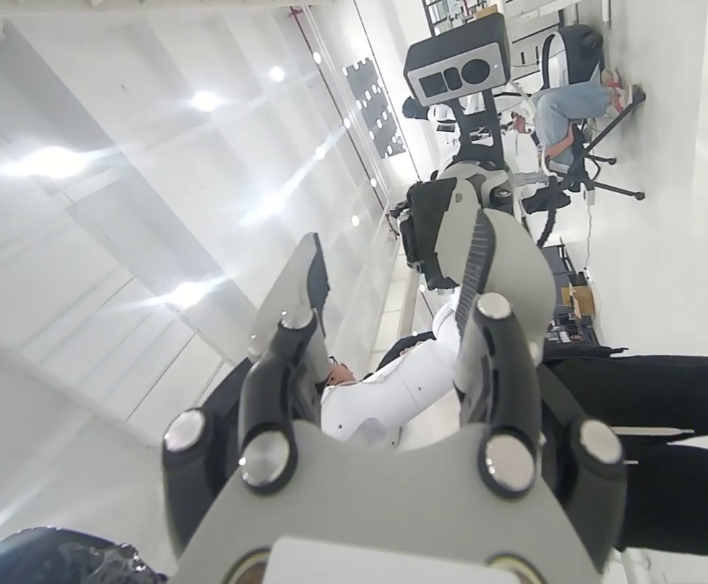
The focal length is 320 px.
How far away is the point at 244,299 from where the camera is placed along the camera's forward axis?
16.297 ft

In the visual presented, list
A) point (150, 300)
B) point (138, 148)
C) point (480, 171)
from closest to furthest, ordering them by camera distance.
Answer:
1. point (480, 171)
2. point (138, 148)
3. point (150, 300)

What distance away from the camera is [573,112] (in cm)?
167.8

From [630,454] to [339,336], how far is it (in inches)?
211.04

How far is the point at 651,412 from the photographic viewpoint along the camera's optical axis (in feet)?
2.118

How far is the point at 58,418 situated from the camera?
405.3 cm

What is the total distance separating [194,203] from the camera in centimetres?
452.4

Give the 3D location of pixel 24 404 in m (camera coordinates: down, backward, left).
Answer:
(1.041, -3.860, 3.242)

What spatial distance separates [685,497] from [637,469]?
0.253ft

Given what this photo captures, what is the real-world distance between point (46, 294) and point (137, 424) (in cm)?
181.0

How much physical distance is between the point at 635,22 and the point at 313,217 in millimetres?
5150

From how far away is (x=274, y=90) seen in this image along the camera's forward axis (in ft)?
18.130

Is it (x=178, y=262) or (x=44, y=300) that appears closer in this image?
(x=44, y=300)

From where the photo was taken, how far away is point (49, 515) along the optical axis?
3.981 metres

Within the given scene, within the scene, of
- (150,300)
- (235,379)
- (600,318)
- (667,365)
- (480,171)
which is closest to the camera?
(235,379)

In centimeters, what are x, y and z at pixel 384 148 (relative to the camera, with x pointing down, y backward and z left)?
(-344.4, -709.0, -72.7)

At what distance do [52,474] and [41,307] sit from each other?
1.694m

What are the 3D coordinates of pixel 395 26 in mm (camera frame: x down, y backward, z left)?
(-5321, -5476, -814)

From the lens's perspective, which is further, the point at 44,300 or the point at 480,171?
the point at 44,300

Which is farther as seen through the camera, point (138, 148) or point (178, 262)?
point (178, 262)

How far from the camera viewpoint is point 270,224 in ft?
17.392

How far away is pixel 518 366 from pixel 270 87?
22.224 ft

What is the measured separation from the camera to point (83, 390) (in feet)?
13.752
